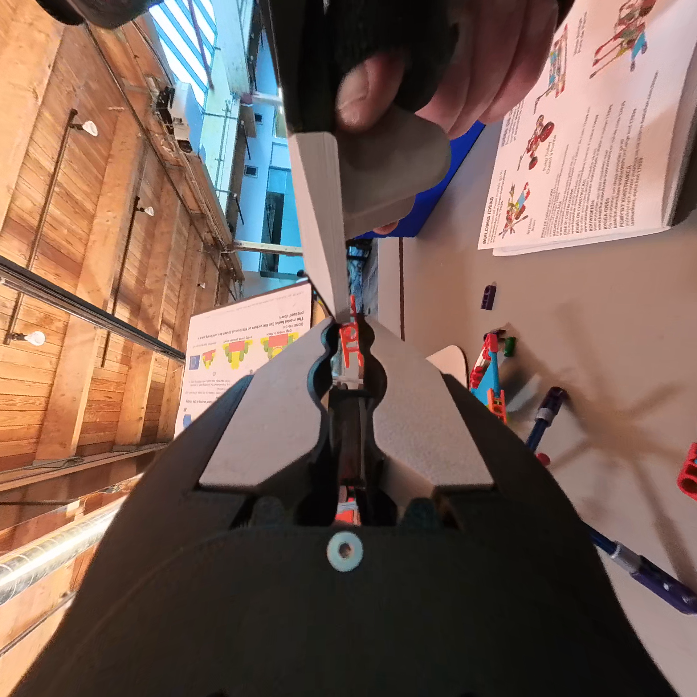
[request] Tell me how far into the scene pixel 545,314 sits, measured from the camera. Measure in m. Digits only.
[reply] 0.2
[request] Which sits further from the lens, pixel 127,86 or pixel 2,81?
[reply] pixel 127,86
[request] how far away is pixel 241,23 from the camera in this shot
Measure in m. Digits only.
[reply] 4.8
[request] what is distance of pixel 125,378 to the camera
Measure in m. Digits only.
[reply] 4.1
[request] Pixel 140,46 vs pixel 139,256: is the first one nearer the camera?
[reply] yes
